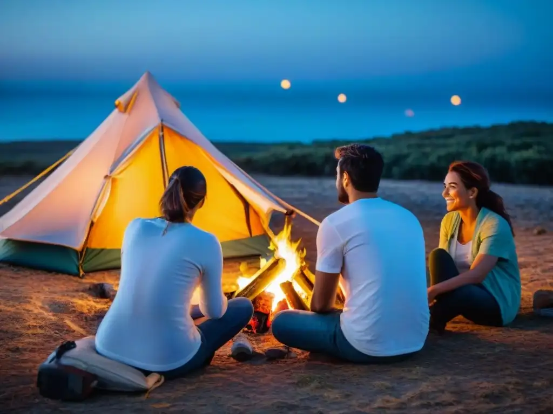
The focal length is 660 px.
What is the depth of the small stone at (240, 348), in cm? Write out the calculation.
Endpoints: (241, 332), (241, 361)
True span ≈ 17.2 cm
Span in the image = 361 − 332 = 29 px
Depth = focal length × true span ÷ span in the image = 660 × 17.2 ÷ 29 = 391.4 cm
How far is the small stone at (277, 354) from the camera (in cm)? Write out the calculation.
Endpoints: (264, 354), (290, 351)
True span ≈ 16.0 cm
Span in the image = √((290 − 264)² + (354 − 351)²) = 26 px
Depth = focal length × true span ÷ span in the image = 660 × 16.0 ÷ 26 = 406.2 cm
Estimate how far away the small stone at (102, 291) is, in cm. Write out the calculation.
Endpoints: (89, 286), (116, 293)
True span ≈ 23.9 cm
Span in the image = √((116 − 89)² + (293 − 286)²) = 28 px
Depth = focal length × true span ÷ span in the image = 660 × 23.9 ÷ 28 = 563.4 cm
